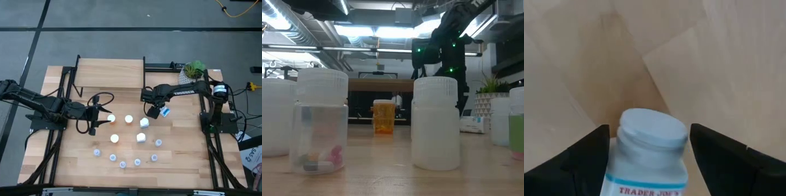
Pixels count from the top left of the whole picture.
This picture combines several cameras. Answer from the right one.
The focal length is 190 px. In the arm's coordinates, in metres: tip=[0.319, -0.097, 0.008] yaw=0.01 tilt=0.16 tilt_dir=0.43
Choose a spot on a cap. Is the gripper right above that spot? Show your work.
Cap: pixel (654, 127)
Where the gripper would land: (650, 134)
Error right in the picture: about 0.000 m
Error up in the picture: about 0.008 m
Picture right, in the arm's axes = (cos(yaw), sin(yaw)) = (cos(0.01), sin(0.01)) = (1.000, 0.010)
Picture up, in the arm's axes = (-sin(yaw), cos(yaw)) = (-0.010, 1.000)
Move = error right * picture right + error up * picture up = 0.000 * (1.000, 0.010) + 0.008 * (-0.010, 1.000) = (0.000, 0.008) m
New position = tip + move = (0.319, -0.097) + (0.000, 0.008) = (0.319, -0.089) m
Distance to move = sqrt(0.000^2 + 0.008^2) = 0.008 m
Lined up (within 0.02 m)? 0.008 < 0.02, so yes
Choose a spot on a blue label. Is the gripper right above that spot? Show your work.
Blue label: pixel (647, 183)
Where the gripper would land: (650, 134)
Error right in the picture: about -0.006 m
Error up in the picture: about -0.016 m
Picture right, in the arm's axes = (cos(yaw), sin(yaw)) = (cos(0.01), sin(0.01)) = (1.000, 0.010)
Picture up, in the arm's axes = (-sin(yaw), cos(yaw)) = (-0.010, 1.000)
Move = error right * picture right + error up * picture up = -0.006 * (1.000, 0.010) + (-0.016) * (-0.010, 1.000) = (-0.006, -0.016) m
New position = tip + move = (0.319, -0.097) + (-0.006, -0.016) = (0.313, -0.113) m
Distance to move = sqrt((-0.006)^2 + (-0.016)^2) = 0.017 m
Lined up (within 0.02 m)? 0.017 < 0.02, so yes
